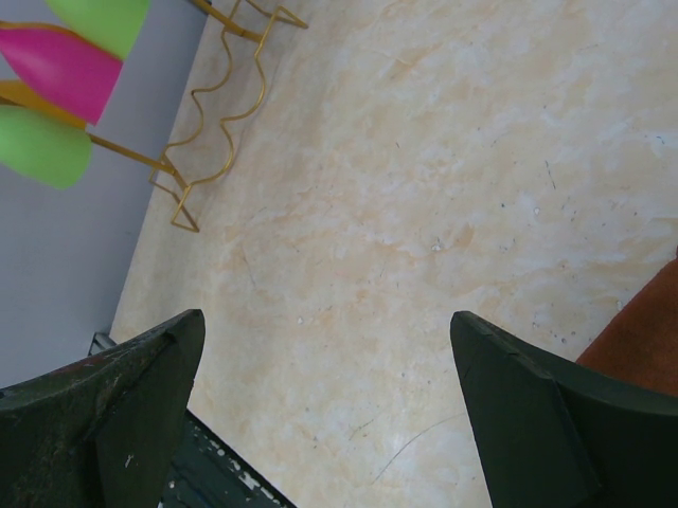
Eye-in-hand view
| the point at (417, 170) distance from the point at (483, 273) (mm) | 119 |
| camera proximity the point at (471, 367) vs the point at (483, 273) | point at (471, 367) |
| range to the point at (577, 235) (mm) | 279 |
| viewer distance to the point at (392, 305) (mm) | 367 |
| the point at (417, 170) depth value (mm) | 383 |
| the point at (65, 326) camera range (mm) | 789 |
